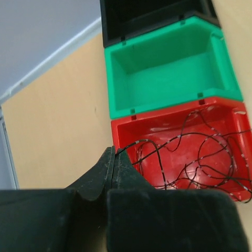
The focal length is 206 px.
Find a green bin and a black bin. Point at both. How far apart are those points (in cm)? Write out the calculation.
Green bin: at (170, 102), depth ≈ 26.3 cm
Black bin: at (155, 17), depth ≈ 39.0 cm
Difference in the image plane ≈ 17.8 cm
Depth difference = 39.0 - 26.3 = 12.7 cm
Total distance = √(difference in the image plane² + depth difference²) = √(17.8² + 12.7²) = 21.9 cm
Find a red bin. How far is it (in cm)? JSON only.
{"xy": [165, 119], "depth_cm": 28.2}
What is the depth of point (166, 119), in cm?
28.0
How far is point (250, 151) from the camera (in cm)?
25.2
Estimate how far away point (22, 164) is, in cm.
43.5
